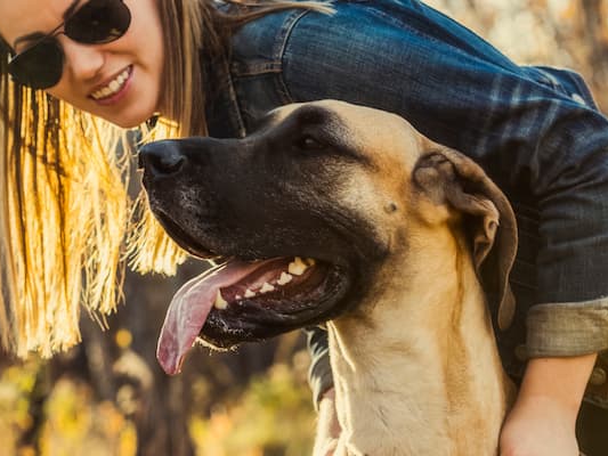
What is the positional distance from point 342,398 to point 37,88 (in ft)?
3.21

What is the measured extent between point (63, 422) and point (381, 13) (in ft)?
11.7

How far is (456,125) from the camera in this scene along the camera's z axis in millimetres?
2519

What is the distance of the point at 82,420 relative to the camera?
589 cm

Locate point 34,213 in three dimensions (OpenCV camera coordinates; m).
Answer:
(-0.67, -0.04, 3.16)

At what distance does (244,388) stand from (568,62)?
139 inches

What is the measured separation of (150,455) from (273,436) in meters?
2.48

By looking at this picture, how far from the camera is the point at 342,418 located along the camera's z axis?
2.53 metres

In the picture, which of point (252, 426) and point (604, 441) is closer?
point (604, 441)

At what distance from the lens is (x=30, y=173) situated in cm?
315

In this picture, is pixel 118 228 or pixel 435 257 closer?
pixel 435 257

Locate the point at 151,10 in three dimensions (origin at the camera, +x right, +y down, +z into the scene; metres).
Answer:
(-0.33, -0.47, 2.75)

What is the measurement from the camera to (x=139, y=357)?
5079 mm

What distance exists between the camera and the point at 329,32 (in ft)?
8.17

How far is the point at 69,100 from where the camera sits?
9.41ft

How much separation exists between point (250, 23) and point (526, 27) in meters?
5.39

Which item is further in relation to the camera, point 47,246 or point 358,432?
point 47,246

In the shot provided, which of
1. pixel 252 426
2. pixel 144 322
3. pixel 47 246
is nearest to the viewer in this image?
pixel 47 246

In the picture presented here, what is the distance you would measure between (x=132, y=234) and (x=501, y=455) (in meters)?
1.37

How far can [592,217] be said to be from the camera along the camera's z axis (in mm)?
2382

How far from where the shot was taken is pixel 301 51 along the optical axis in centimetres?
252

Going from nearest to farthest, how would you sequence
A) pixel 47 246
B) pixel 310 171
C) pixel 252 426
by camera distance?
pixel 310 171 < pixel 47 246 < pixel 252 426

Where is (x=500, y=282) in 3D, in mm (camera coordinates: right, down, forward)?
(377, 104, 2496)
